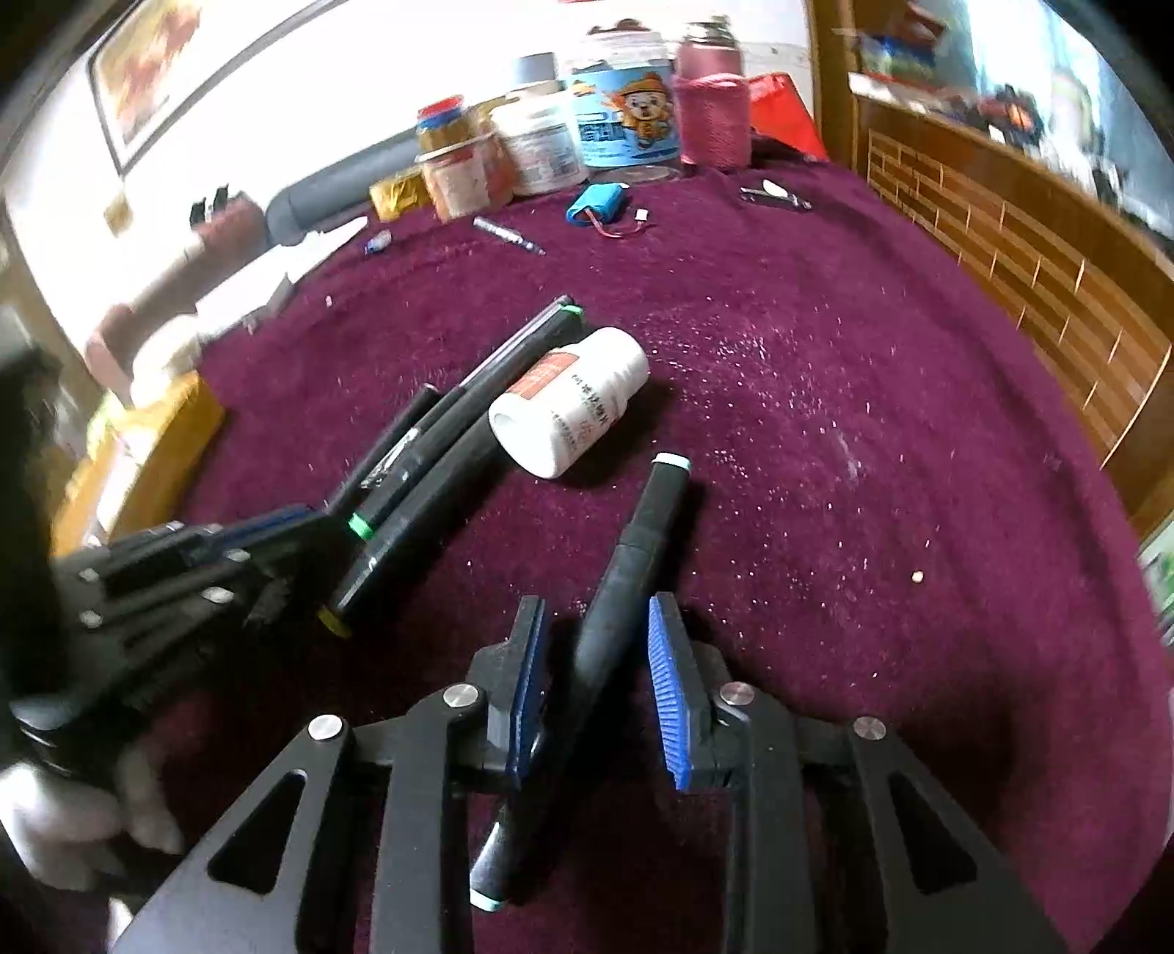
In the image, is the blue battery pack at (605, 197) up or down from the white pill bottle at (577, 392)? Answer: Up
i need to know: does the white pill bottle at (577, 392) go farther from the camera or closer to the camera when it's moved to the blue battery pack at (605, 197)? Answer: Farther
